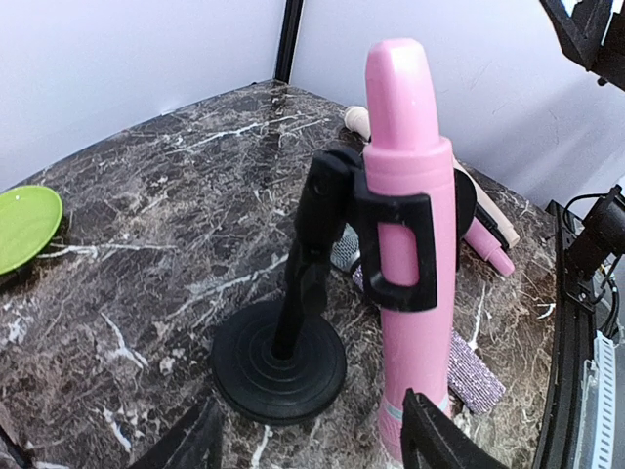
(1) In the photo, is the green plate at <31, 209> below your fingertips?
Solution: no
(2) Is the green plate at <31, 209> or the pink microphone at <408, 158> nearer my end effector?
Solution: the pink microphone
